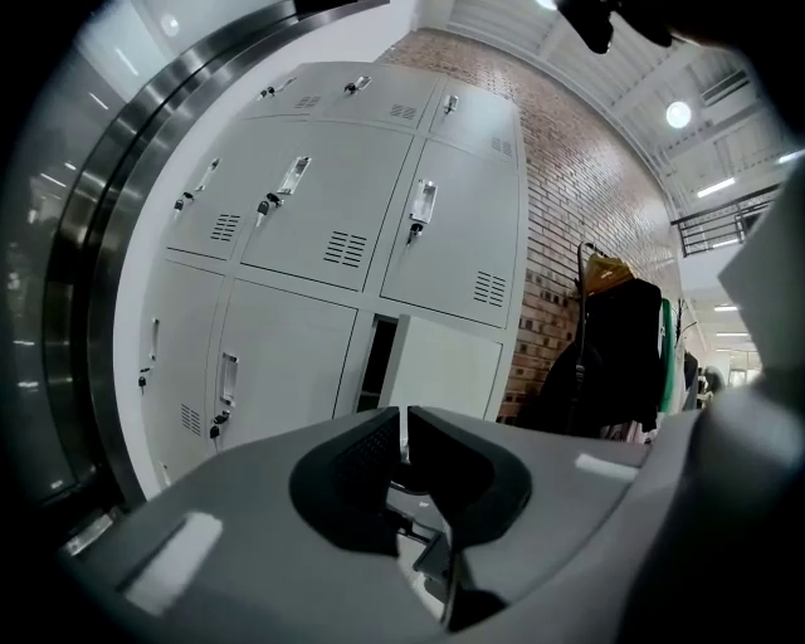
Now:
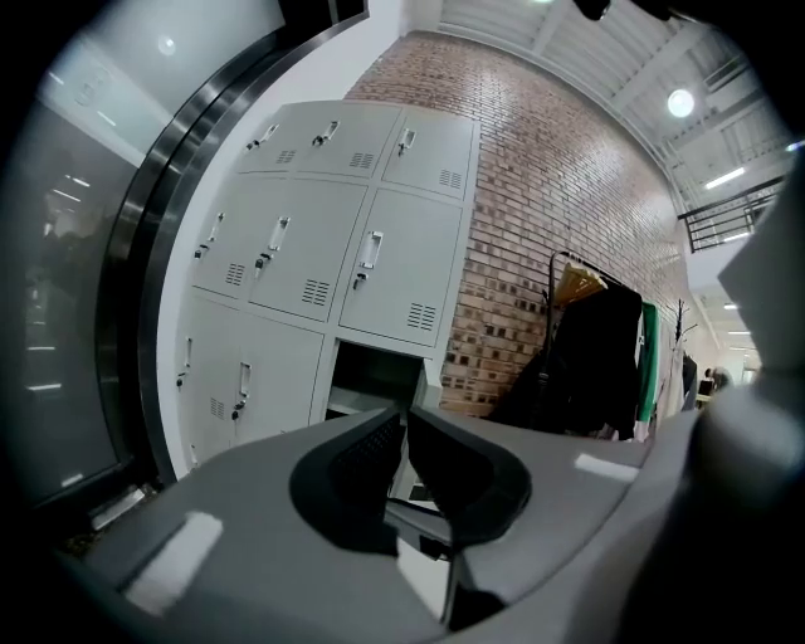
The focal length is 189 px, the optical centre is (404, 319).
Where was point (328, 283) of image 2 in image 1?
[366, 237]
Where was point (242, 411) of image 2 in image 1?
[224, 426]
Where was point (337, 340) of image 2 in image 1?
[376, 317]
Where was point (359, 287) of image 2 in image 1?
[412, 243]
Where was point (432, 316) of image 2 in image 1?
[501, 289]
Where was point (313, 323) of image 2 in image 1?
[341, 293]
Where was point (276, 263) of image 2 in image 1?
[287, 210]
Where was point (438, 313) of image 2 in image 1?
[508, 286]
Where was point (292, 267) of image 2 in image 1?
[312, 215]
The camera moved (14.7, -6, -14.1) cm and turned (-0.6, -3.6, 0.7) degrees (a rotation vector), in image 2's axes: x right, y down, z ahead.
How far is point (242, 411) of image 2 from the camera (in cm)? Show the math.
In image 1: (224, 426)
Lens distortion: too large to triangulate
Depth ≈ 44.3 cm
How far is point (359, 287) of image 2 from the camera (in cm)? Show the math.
In image 1: (412, 243)
Lens distortion: small
Corrected for the turn = (412, 243) rotated by (0.6, 3.6, -0.7) degrees = (423, 240)
Parallax in x = 423 - 359 = 64 px
Pixels from centre = 423 - 404 = 19 px
Depth = (focal length * move right - pixels from centre * move ahead) / parallax = (189 * 14.7 - 19 * (-14.1)) / 64 = (2778.3 - (-267.9)) / 64 = 3046.2 / 64 = 47.6 cm
